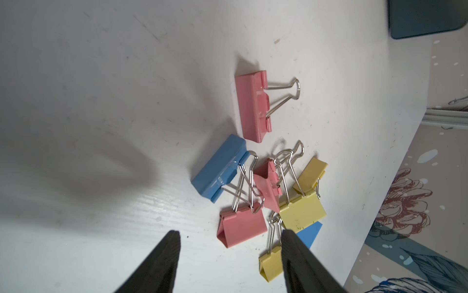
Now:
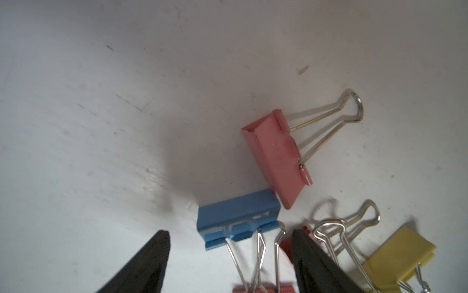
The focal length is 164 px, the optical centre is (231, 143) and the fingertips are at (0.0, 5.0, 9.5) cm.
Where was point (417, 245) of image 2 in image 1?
[319, 166]
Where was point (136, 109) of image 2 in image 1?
[153, 37]
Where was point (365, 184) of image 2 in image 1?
[299, 129]
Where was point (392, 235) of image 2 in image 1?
[308, 163]
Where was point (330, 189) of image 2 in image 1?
[282, 132]
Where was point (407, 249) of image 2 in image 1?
[314, 170]
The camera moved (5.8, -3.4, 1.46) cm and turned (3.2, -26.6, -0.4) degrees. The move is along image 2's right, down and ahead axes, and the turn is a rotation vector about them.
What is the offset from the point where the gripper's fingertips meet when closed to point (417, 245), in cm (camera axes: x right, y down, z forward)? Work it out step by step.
Same point in image 1: (319, 166)
Lens distortion: small, but non-square pixels can throw off triangulation
Depth by eye: about 12.6 cm
Right of the camera: about 14.3 cm
Down from the camera: about 7.4 cm
From the fingertips = (right, down, depth) - fingertips = (14.3, 7.4, 12.6) - (0.0, 5.0, 9.5) = (14.3, 2.4, 3.1) cm
Is that point where the fingertips would close? no
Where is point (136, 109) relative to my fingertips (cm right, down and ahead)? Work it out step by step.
Same point in image 1: (153, 37)
Lens distortion: small
Without the rotation = (153, 37) rotated by (-3.2, 26.6, 0.4) degrees = (236, 58)
Shift in x = 236 - 136 = 100 px
Pixels from centre = 236 - 231 = 5 px
Depth = (focal length * move right - pixels from centre * move ahead) / shift = (164 * 5.8 - 5 * 1.46) / 100 = (951.2 - 7.3) / 100 = 943.9 / 100 = 9.4 cm
Right of the camera: about -5.5 cm
Down from the camera: about -1.8 cm
From the fingertips = (right, down, depth) - fingertips = (-5.5, -1.8, 9.4) - (0.0, 5.0, 9.5) = (-5.5, -6.8, -0.1) cm
Is that point where the fingertips would close? no
